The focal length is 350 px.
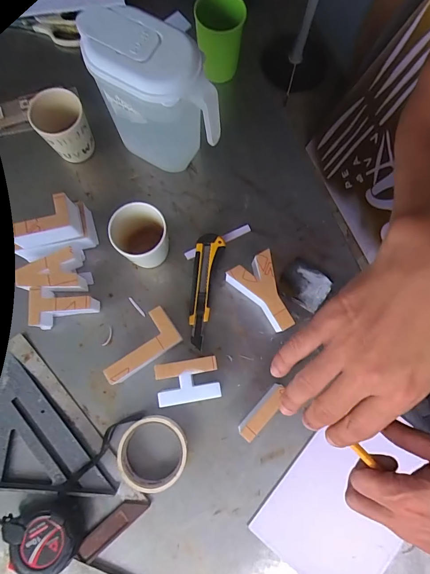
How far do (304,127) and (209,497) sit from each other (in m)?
1.228

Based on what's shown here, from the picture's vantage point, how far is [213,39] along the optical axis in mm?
505

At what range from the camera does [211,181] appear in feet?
1.800

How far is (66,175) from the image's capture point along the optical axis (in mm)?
557

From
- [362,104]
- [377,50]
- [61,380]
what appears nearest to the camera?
[61,380]

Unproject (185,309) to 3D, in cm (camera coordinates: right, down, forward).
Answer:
(-4.5, 3.4, 51.7)

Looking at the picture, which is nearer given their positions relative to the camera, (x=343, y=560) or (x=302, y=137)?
(x=343, y=560)

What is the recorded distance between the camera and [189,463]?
1.551 ft

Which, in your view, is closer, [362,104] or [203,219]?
[203,219]

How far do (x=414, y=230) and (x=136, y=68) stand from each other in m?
0.342

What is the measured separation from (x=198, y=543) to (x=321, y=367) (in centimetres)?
36.9

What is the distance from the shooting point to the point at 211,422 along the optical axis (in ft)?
1.586

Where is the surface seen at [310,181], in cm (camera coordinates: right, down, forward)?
(36.8, -41.0, 133.8)

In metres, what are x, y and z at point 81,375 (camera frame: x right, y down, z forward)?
(-0.193, 0.128, 0.498)

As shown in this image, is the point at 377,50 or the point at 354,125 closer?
the point at 377,50

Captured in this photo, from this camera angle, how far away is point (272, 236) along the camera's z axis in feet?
1.770

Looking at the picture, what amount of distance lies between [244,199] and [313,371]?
36.7cm

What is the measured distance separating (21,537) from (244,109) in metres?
1.392

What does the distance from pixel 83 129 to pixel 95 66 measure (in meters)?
0.129

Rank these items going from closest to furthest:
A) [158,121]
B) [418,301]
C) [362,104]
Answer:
[418,301], [158,121], [362,104]

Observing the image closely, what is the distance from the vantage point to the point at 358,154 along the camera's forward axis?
3.796 ft

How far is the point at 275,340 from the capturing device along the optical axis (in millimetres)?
504

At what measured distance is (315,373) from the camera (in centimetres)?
23.8
